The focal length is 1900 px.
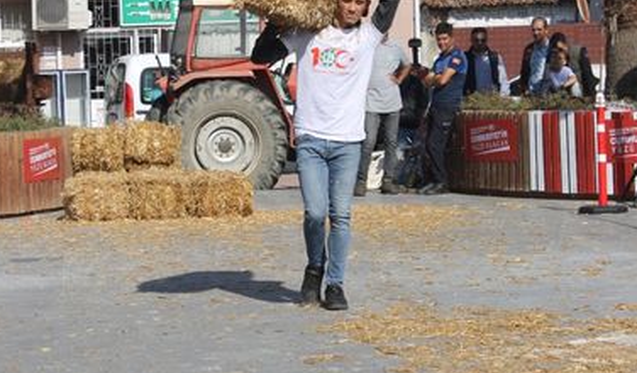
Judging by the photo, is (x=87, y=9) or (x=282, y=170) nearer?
(x=282, y=170)

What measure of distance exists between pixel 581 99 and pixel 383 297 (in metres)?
8.70

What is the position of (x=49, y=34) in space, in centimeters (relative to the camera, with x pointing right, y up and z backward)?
(-502, 283, -3538)

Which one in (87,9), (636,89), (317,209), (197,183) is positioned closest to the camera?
(317,209)

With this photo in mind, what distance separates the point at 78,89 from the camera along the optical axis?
30.6 metres

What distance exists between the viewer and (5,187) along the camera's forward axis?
18983 mm

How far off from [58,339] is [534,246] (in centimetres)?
533

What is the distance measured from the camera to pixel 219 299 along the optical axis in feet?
39.6

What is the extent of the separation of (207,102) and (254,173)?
98cm

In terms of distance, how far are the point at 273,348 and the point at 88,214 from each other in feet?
26.4

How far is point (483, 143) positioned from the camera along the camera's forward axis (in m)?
20.6

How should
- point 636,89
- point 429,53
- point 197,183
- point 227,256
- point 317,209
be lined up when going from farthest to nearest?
1. point 429,53
2. point 636,89
3. point 197,183
4. point 227,256
5. point 317,209

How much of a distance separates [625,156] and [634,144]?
143 millimetres

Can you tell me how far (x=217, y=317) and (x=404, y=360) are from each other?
6.40 feet

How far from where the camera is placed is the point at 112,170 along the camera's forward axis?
61.8 feet

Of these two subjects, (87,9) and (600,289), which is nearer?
(600,289)

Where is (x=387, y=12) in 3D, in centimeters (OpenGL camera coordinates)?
(41, 104, -1140)

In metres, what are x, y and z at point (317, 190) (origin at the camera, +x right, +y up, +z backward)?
(-0.01, -0.02, -11.21)

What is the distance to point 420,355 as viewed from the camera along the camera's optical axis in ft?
31.8

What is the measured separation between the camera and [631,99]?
818 inches

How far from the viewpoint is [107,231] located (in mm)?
16917

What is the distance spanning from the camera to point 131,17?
119 feet

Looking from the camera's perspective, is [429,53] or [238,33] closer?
[238,33]
